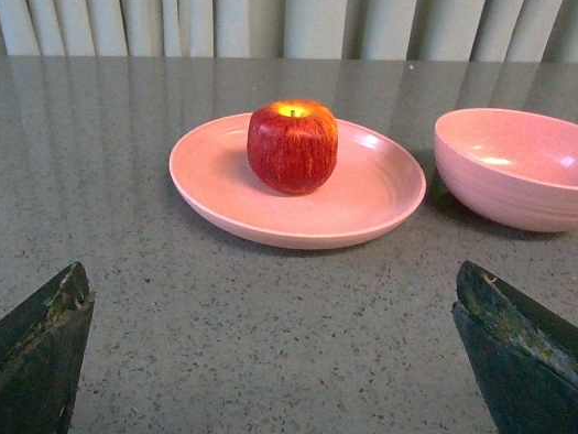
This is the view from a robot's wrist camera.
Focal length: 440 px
Prompt: The bowl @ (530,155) sideways from the fingers: how far, in cm?
Response: right 25.2 cm

Prompt: Does the apple lie left or right of the jaws?
Response: right

Prompt: what sideways move puts the gripper in line with the plate @ (373,191), in cm?
Response: right 10.9 cm

Prompt: For this image, determine the depth of the bowl. Report lengths in cm.
Response: 37.2 cm

Prompt: How far must I push the gripper forward so the fingertips line up with the apple, in cm?
Response: 20.4 cm

